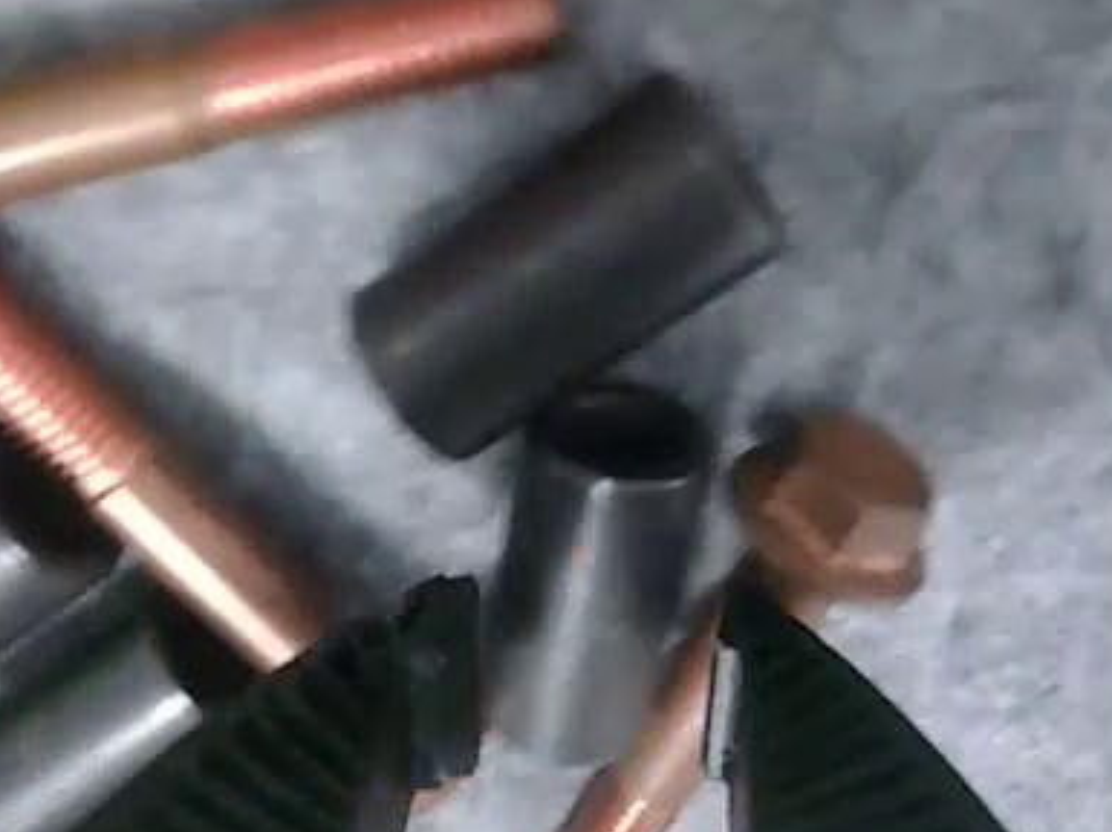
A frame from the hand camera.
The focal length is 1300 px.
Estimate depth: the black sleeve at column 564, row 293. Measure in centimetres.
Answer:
10.6 cm.
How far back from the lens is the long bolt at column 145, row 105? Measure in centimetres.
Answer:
10.5 cm.
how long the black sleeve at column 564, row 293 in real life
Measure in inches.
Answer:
1.4 in.
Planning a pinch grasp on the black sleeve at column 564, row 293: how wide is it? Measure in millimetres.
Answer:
17 mm.
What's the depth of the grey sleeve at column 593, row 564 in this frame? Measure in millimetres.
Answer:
119 mm.
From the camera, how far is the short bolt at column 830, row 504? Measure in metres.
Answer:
0.118 m.
